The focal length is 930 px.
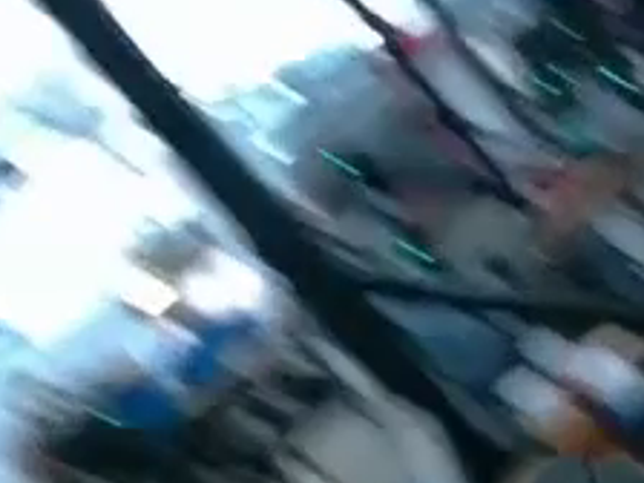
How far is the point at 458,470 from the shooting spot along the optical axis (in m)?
0.758

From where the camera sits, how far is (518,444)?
0.804m

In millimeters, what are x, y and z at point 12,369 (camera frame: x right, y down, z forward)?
(-681, 297, 2263)

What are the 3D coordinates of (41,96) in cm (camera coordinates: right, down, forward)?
(-58.0, -30.2, 219.6)

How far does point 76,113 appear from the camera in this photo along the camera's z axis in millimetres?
2182

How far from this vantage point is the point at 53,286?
222.2 cm

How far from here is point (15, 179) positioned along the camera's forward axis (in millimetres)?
2226

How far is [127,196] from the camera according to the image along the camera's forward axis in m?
2.161

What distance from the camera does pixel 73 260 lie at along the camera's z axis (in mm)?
2210

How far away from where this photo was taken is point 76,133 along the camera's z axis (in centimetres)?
218.3

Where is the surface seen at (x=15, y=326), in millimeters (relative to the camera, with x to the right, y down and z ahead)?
(-668, 198, 2252)

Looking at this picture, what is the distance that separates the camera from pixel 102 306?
7.210 ft

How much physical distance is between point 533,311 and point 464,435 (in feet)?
0.411
